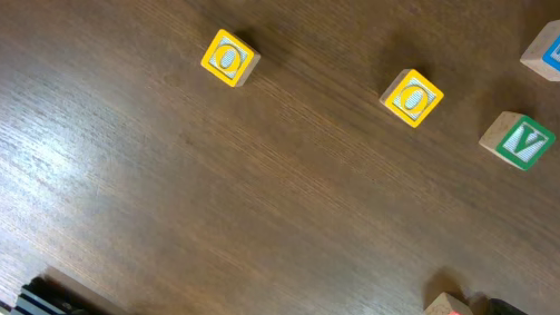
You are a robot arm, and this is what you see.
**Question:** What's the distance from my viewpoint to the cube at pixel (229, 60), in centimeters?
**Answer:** Around 26.3 centimeters.

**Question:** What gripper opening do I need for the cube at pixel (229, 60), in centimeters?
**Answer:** Around 3.5 centimeters.

